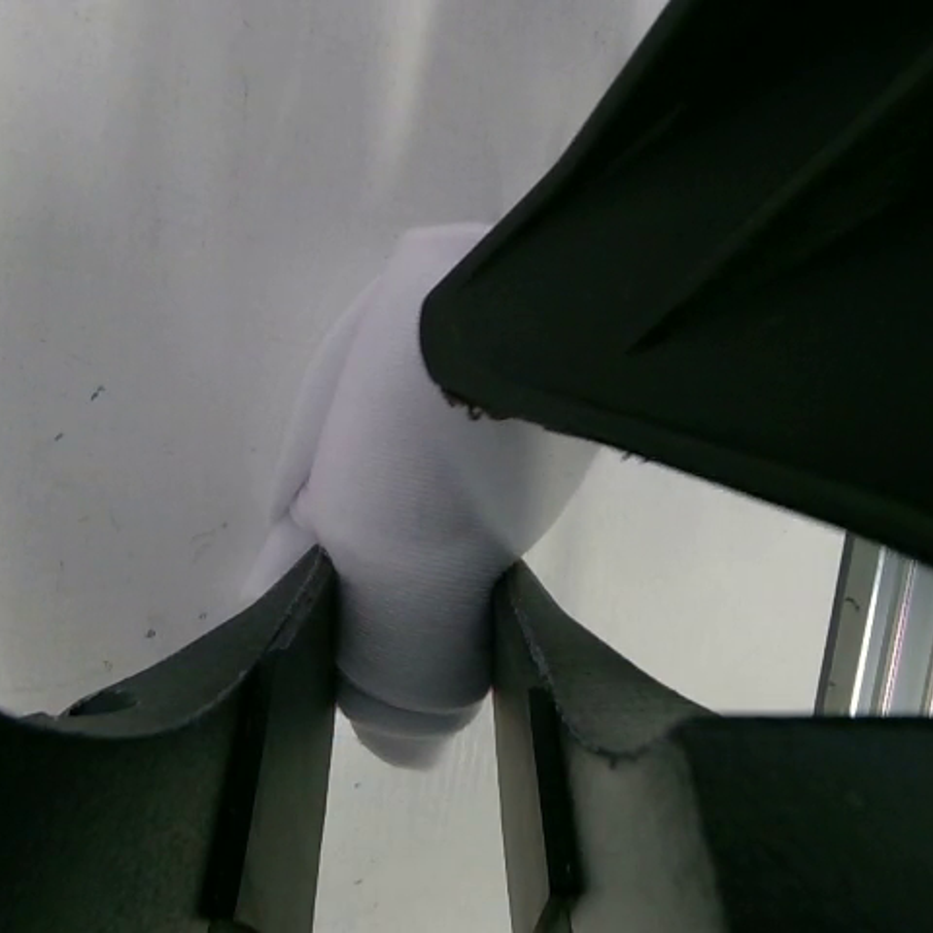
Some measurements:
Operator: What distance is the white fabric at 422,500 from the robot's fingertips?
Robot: It measures 3.0 cm.
